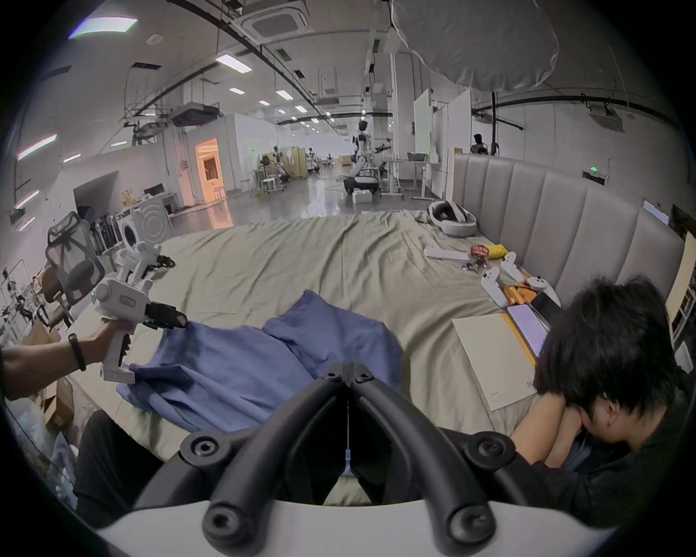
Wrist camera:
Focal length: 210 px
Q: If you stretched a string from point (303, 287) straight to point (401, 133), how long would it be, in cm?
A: About 581.7 centimeters apart.
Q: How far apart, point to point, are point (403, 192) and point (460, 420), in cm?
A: Best guess: 445.0 centimeters.
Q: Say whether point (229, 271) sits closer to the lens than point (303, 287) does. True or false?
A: false
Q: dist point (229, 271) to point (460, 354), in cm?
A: The distance is about 69.2 centimeters.
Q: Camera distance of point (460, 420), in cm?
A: Around 22.8 centimeters.
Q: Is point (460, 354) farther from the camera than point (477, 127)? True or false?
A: false
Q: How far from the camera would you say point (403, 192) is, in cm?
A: Estimated at 404.9 centimeters.
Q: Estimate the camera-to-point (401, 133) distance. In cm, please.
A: Roughly 452.9 centimeters.
